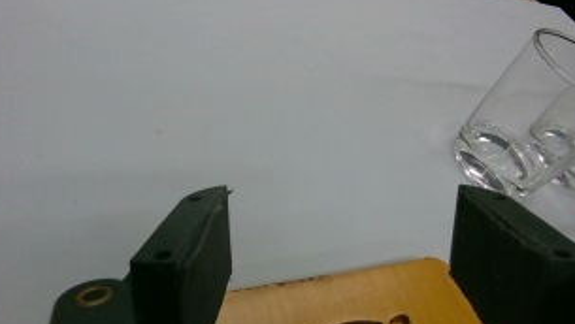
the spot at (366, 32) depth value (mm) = 344
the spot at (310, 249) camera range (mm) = 186
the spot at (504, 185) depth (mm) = 255
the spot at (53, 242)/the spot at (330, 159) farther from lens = spot at (330, 159)
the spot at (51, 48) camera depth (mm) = 216
